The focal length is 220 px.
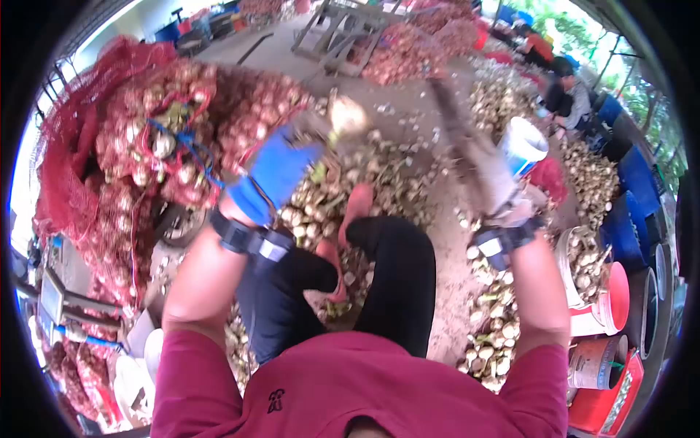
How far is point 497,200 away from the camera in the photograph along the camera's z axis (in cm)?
25.7

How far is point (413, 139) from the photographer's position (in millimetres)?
1047

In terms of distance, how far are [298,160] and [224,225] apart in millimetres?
110

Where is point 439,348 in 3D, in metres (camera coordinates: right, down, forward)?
(0.308, 0.430, 0.673)

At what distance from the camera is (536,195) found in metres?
0.585

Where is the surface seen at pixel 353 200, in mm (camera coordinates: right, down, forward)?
(4, -91, 760)

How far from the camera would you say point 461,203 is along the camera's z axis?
0.921 metres

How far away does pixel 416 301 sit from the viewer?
445 mm

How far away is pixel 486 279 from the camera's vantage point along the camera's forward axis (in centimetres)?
74.6

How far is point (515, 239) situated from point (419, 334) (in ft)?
0.982

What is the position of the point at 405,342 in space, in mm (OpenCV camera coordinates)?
(119, 257, 442)

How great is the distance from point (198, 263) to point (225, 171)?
46.2 centimetres

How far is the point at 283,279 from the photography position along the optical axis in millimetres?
461

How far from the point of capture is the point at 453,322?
2.355 ft

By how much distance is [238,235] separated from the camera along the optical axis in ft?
0.751

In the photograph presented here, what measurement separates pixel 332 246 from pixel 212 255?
0.607 m
